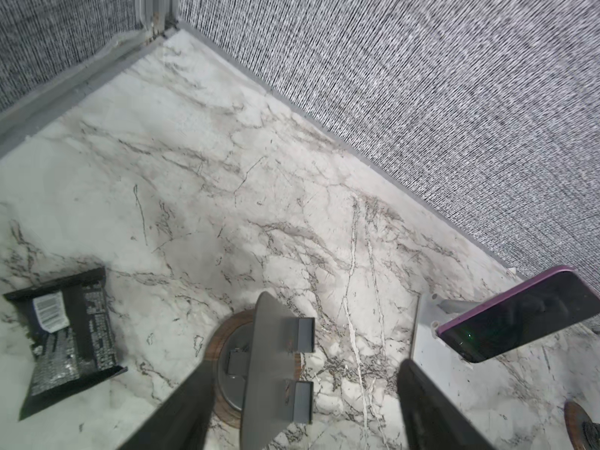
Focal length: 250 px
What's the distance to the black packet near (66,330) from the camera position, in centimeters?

17.3

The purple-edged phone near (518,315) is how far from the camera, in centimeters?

26.7

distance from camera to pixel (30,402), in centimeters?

15.8

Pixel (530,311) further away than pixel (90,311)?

Yes

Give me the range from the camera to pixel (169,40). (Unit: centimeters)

35.2

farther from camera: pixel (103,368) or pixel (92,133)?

pixel (92,133)

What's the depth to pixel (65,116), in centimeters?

25.2

